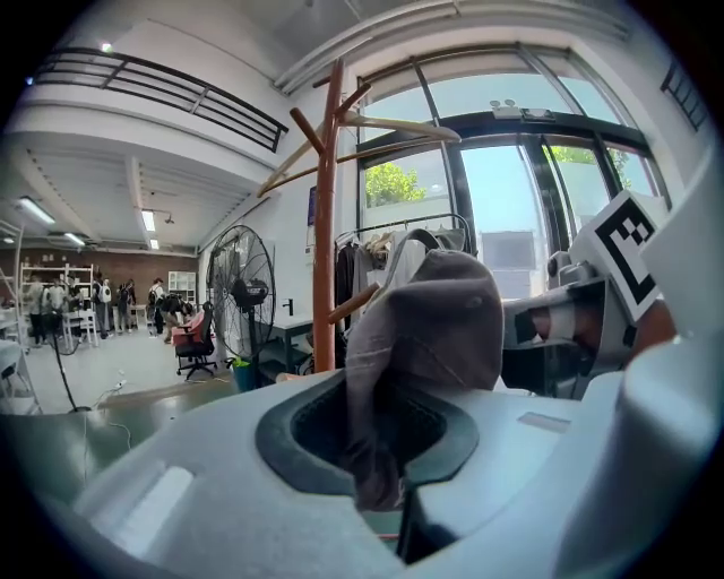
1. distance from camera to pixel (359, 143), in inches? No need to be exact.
Around 65 inches
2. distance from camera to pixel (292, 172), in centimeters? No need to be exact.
Around 186 centimeters
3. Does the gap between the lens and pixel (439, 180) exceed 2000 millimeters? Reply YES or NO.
NO
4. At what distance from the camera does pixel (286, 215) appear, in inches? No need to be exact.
Around 73 inches
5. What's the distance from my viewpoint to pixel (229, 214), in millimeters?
Around 2764 millimeters
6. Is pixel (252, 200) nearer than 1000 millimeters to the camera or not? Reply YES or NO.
NO
